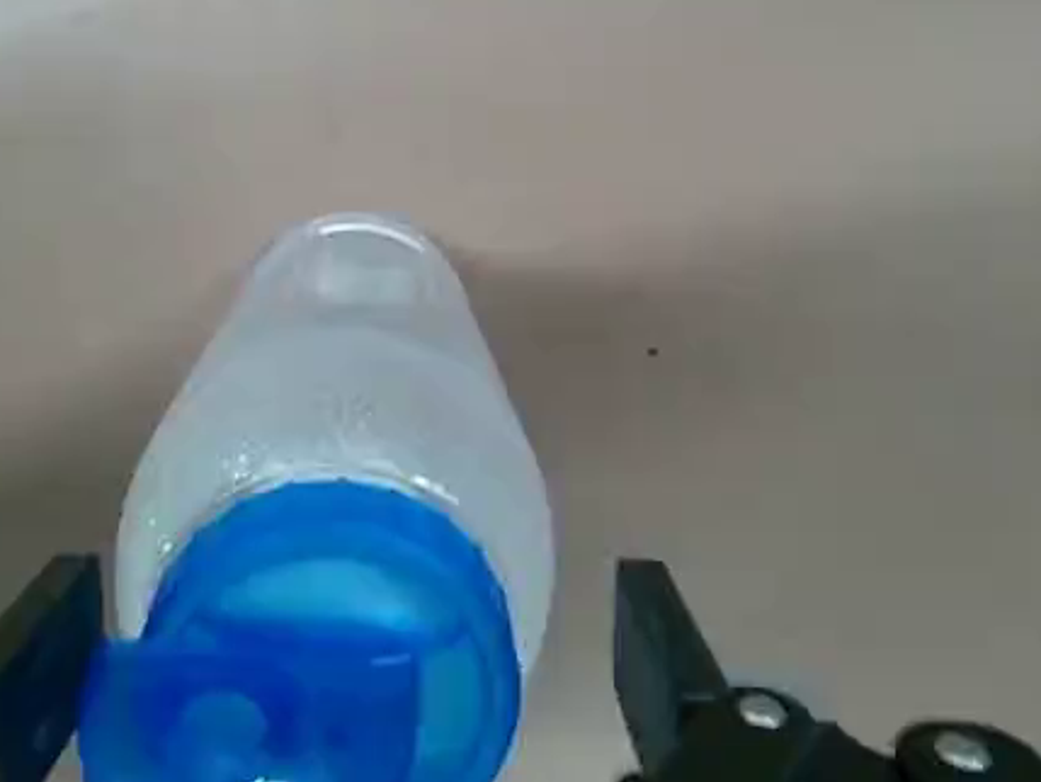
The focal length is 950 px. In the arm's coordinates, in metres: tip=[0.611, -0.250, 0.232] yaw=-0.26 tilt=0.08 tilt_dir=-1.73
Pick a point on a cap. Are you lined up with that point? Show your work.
Cap: at (316, 673)
Going straight down, the gripper lands at: (364, 578)
Offset right in the picture ≈ -0.005 m
Offset up in the picture ≈ 0.003 m
Picture right, in the arm's axes = (cos(yaw), sin(yaw)) = (cos(-0.26), sin(-0.26)) = (0.966, -0.257)
Picture up, in the arm's axes = (-sin(yaw), cos(yaw)) = (0.257, 0.966)
Move = offset right × picture right + offset up × picture up = -0.005 × (0.966, -0.257) + 0.003 × (0.257, 0.966) = (-0.004, 0.004) m
Target = tip + move = (0.611, -0.250) + (-0.004, 0.004) = (0.607, -0.246) m
Distance to move = √((-0.004)² + 0.004²) = 0.006 m
Lined up (within 0.02 m)? 0.006 < 0.02, so yes
